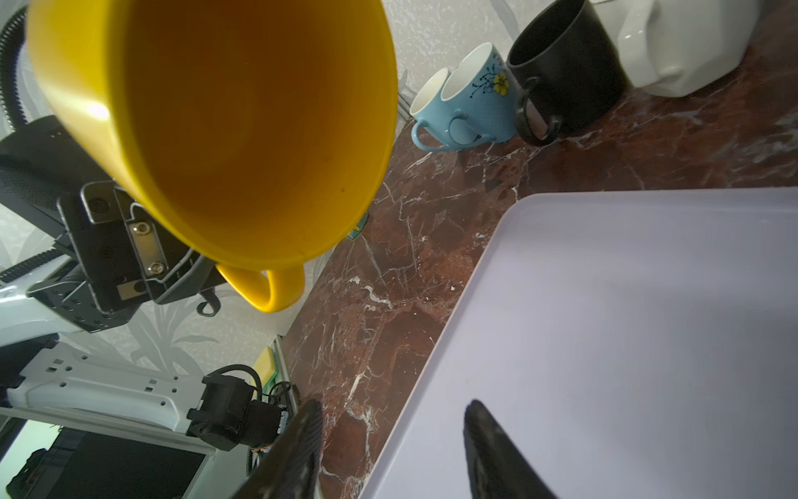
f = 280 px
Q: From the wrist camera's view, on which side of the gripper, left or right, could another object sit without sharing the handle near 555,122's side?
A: Left.
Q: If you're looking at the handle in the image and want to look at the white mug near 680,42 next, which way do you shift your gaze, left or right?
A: Right.
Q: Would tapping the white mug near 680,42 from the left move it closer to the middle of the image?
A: No.
